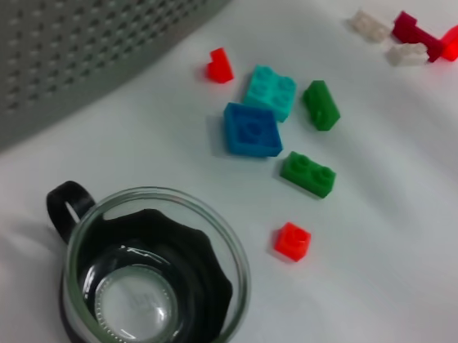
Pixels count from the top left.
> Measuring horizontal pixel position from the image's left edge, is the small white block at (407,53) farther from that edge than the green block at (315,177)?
yes
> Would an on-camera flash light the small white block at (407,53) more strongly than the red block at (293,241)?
no
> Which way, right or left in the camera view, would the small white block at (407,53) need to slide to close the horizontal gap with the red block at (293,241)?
left
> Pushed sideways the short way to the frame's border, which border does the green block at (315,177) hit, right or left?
right
